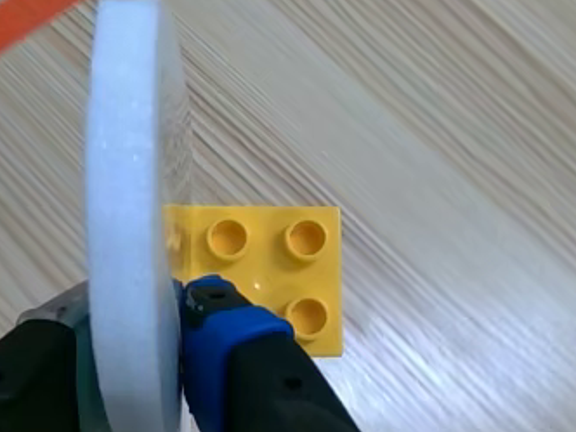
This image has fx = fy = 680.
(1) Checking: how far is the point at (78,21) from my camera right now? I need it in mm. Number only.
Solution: 287
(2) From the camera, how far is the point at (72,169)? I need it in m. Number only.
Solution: 0.259
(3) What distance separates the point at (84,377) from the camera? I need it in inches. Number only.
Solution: 4.1
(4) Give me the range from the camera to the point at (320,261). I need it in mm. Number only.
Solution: 146
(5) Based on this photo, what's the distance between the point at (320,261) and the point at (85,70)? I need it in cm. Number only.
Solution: 17.5
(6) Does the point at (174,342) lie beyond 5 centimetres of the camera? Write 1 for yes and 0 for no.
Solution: 1
